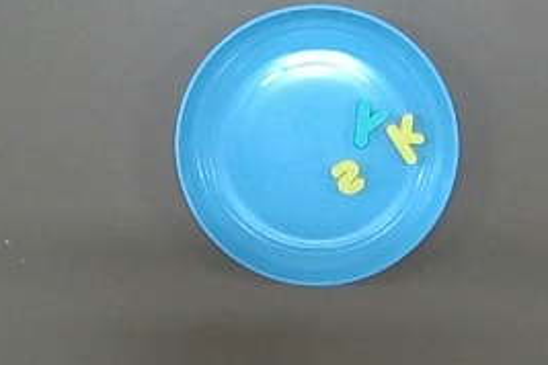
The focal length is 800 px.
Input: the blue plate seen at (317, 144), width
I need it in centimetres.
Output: 19.8 cm.
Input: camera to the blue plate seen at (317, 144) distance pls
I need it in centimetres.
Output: 57.4 cm.
